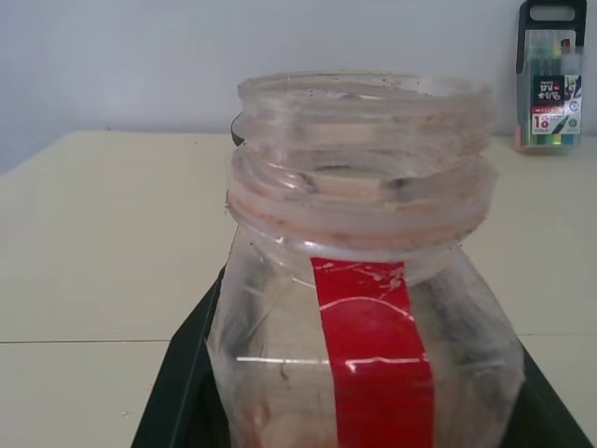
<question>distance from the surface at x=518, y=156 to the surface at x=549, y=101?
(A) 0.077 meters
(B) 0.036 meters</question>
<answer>(A)</answer>
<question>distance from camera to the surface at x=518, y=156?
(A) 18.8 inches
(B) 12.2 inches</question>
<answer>(A)</answer>
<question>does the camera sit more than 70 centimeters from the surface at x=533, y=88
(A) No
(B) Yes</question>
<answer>(A)</answer>
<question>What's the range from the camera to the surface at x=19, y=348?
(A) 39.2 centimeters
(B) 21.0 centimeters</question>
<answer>(B)</answer>
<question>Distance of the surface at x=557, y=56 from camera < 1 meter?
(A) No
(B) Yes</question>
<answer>(B)</answer>
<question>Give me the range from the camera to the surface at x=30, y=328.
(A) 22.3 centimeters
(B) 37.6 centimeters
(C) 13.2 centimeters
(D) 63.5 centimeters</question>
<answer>(A)</answer>
